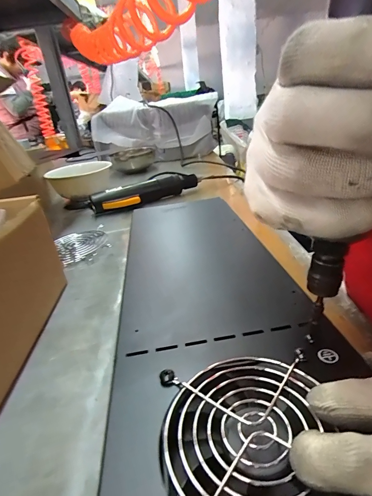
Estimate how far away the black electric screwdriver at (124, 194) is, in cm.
57.2
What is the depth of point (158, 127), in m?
0.879
